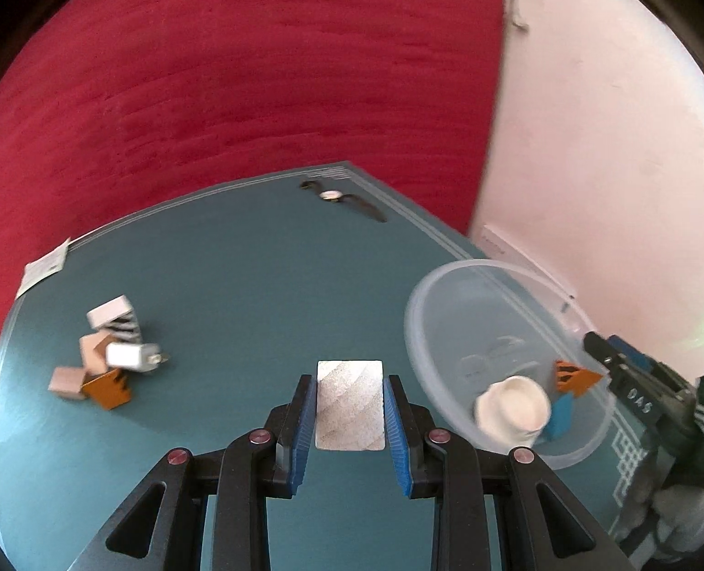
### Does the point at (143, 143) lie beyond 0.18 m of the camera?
Yes.

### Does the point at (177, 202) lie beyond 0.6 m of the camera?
No.

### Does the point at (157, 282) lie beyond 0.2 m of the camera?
Yes.

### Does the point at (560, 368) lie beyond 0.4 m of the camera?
No.

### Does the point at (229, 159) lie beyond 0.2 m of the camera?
Yes.

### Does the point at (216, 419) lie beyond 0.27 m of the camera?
No.

